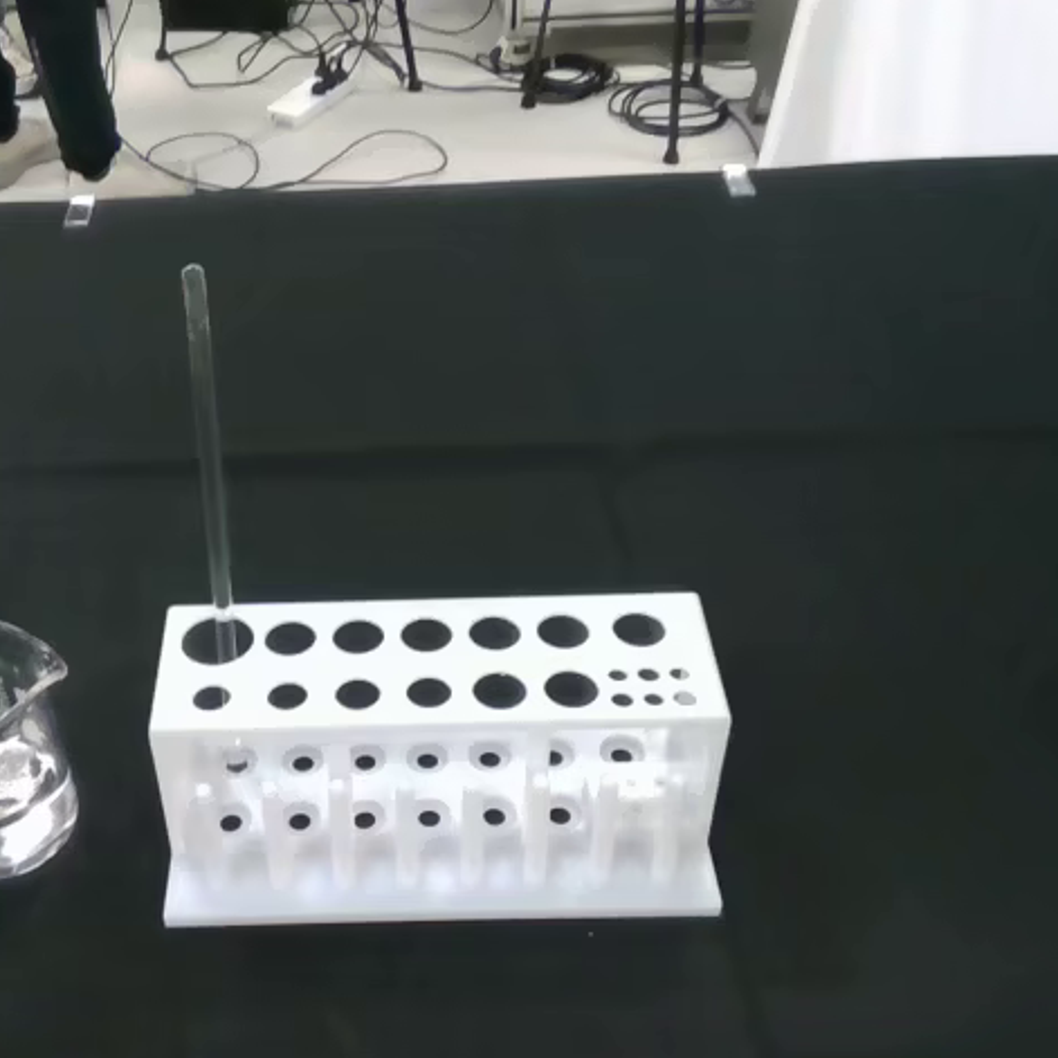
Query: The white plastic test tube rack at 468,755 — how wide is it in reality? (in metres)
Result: about 0.132m
